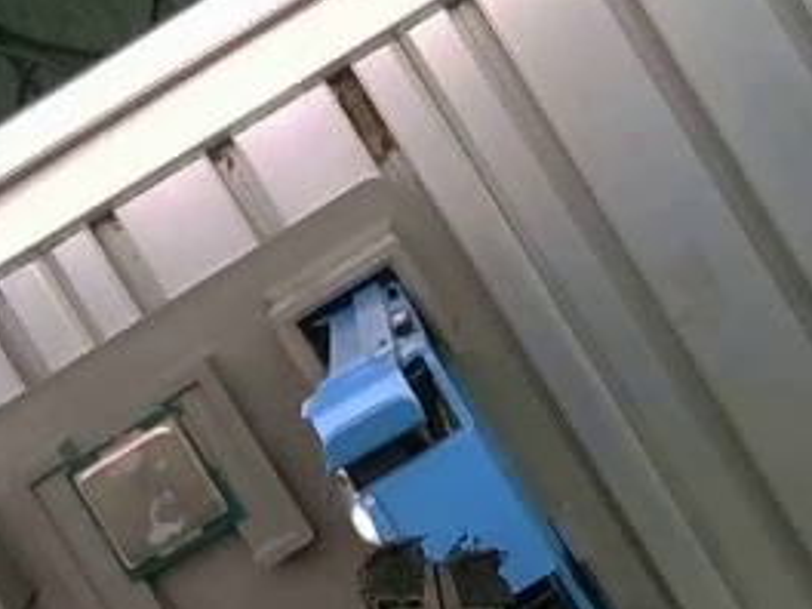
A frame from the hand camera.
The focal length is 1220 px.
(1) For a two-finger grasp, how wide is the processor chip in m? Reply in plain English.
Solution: Side to side, the width of the processor chip is about 0.033 m.
